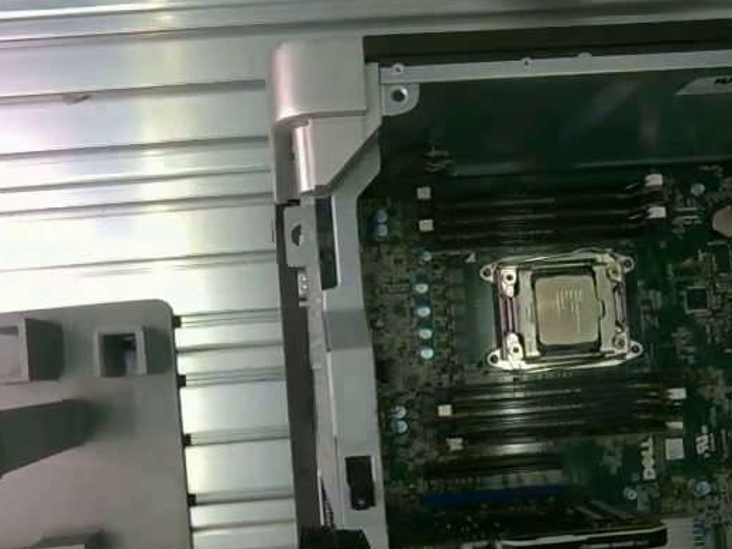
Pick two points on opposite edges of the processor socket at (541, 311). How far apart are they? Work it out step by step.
Actual span ≈ 8.4 cm
Edges: (496, 314), (624, 306)
Span in the image = √((624 - 496)² + (314 - 306)²) = 128 px
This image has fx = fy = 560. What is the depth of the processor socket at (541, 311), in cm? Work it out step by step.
Distance = focal length × actual span / span in the image = 560 × 8.4 / 128 = 36.8 cm
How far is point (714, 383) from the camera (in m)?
0.362
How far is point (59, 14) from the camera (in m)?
0.380
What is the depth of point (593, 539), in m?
0.287
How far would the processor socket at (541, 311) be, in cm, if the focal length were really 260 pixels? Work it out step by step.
Distance = focal length × actual span / span in the image = 260 × 8.4 / 128 = 17.1 cm
